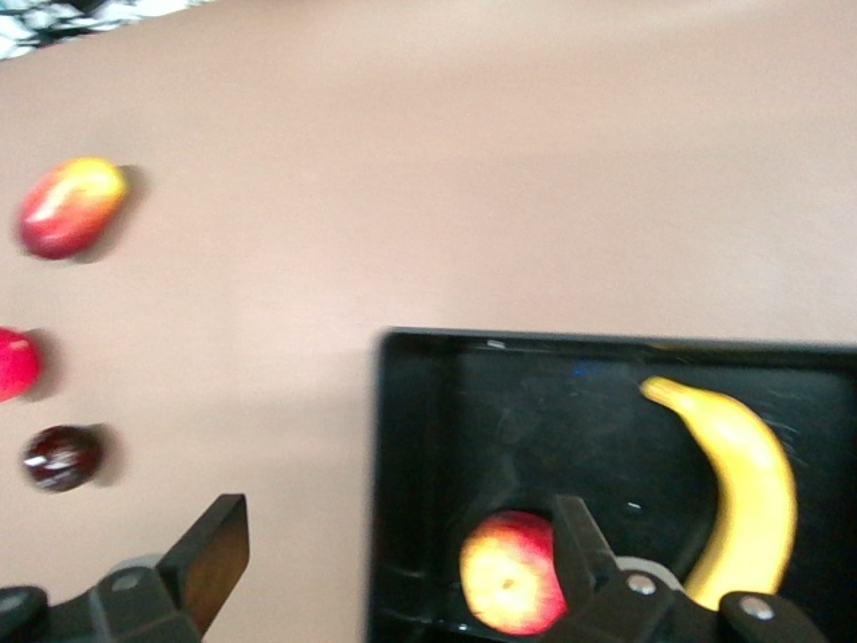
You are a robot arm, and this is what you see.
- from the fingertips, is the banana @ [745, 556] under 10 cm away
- no
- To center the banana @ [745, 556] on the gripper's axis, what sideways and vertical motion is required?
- 19.2 cm right, 8.3 cm down
